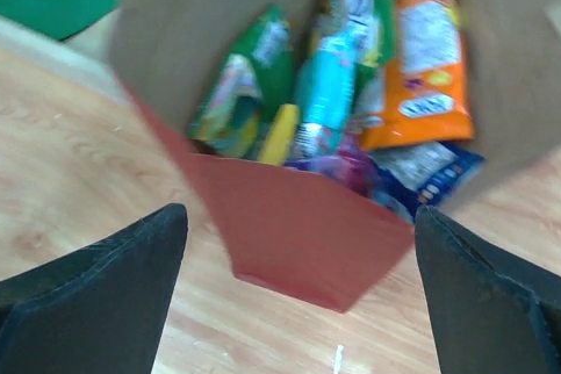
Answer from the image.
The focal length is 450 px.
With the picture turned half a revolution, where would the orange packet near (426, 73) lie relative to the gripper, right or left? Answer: left
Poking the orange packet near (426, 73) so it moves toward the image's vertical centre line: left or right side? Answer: right
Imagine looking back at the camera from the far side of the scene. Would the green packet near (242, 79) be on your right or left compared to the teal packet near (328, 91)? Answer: right
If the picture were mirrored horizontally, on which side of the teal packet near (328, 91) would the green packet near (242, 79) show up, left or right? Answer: right
